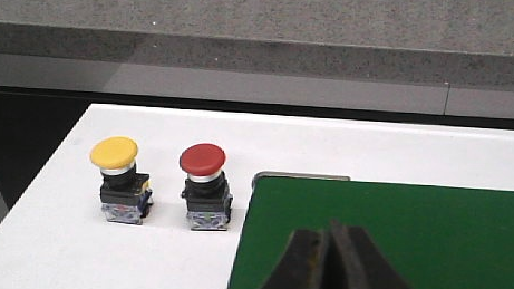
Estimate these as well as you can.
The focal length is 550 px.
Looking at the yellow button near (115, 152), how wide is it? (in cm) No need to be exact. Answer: Around 4cm.
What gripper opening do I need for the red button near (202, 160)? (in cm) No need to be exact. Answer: Around 4cm.
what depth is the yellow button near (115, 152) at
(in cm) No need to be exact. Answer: Around 46cm.
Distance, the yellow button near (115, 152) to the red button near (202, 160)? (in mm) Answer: Around 74mm.
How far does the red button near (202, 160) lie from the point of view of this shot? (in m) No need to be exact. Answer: Around 0.46m.
